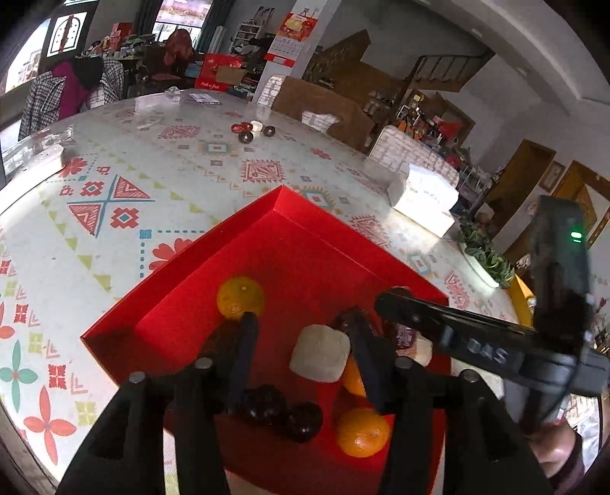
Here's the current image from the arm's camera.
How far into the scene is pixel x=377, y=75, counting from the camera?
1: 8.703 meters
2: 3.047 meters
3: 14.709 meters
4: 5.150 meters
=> 2: 3.047 meters
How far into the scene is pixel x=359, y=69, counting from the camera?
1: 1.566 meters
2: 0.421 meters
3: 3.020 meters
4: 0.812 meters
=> 3: 3.020 meters
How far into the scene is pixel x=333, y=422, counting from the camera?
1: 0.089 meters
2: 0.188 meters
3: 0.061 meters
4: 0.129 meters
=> 4: 0.129 meters
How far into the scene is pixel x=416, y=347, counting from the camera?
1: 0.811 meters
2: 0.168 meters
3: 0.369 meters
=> 2: 0.168 meters
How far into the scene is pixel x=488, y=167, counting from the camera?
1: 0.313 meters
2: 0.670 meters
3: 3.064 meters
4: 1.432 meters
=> 3: 3.064 meters
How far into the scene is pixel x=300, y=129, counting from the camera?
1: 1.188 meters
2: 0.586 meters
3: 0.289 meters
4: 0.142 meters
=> 2: 0.586 meters
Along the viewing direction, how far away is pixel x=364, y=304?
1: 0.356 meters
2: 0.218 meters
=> 2: 0.218 meters
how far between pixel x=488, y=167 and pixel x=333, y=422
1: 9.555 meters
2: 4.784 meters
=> 2: 4.784 meters
